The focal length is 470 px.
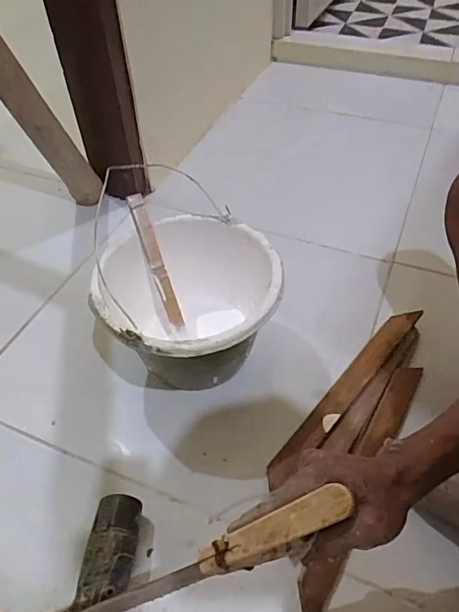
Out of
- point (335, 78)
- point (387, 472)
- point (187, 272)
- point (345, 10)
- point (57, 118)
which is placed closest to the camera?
point (387, 472)

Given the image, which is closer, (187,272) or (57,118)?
(187,272)

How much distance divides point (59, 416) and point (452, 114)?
107.5cm

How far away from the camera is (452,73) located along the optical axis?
1187mm

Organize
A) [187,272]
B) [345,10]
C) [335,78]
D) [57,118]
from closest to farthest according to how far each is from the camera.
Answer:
[187,272] < [57,118] < [335,78] < [345,10]

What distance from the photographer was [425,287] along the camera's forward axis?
0.780m

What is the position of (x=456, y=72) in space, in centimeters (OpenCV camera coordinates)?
(56.7, -58.3, 118.3)

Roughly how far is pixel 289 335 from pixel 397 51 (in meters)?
1.026

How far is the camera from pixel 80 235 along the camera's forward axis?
0.855m

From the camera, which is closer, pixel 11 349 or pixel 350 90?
pixel 11 349

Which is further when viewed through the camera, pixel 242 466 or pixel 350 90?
pixel 350 90

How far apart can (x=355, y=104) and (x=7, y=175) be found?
0.836 metres

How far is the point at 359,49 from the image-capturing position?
1289mm

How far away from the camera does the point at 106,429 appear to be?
2.014 feet

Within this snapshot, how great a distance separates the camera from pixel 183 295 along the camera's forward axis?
707 mm

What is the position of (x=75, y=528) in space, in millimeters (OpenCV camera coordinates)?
(-173, 250, 530)

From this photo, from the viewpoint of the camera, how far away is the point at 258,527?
353 mm

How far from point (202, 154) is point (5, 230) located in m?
0.472

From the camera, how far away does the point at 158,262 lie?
2.118ft

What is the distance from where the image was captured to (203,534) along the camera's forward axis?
1.725 ft

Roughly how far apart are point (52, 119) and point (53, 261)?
239mm

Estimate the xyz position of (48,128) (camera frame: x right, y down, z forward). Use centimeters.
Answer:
(-30.4, -29.8, 79.3)

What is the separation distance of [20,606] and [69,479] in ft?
0.436
